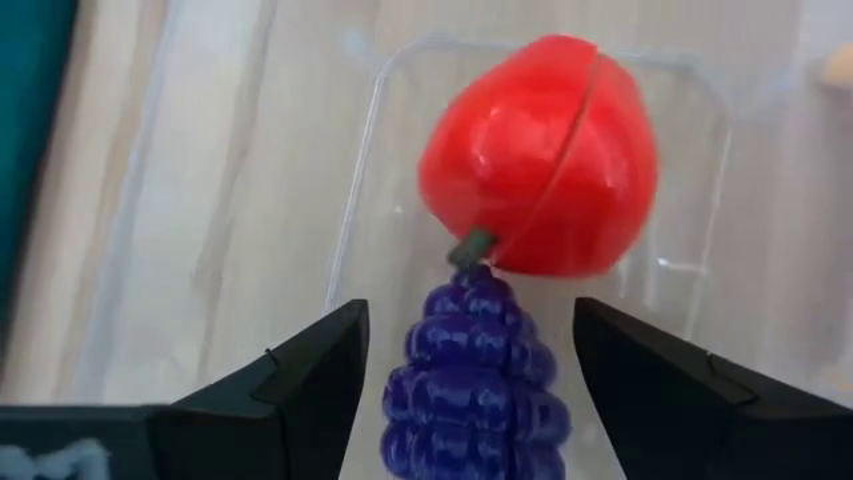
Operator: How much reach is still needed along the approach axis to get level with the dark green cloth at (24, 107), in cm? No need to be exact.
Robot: 11 cm.
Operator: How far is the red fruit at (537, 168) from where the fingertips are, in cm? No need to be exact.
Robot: 4 cm.
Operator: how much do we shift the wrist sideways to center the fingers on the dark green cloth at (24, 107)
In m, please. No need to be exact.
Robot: Left 0.20 m.
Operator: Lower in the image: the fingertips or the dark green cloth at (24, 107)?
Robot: The fingertips.
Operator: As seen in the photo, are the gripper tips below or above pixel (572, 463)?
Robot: Above.
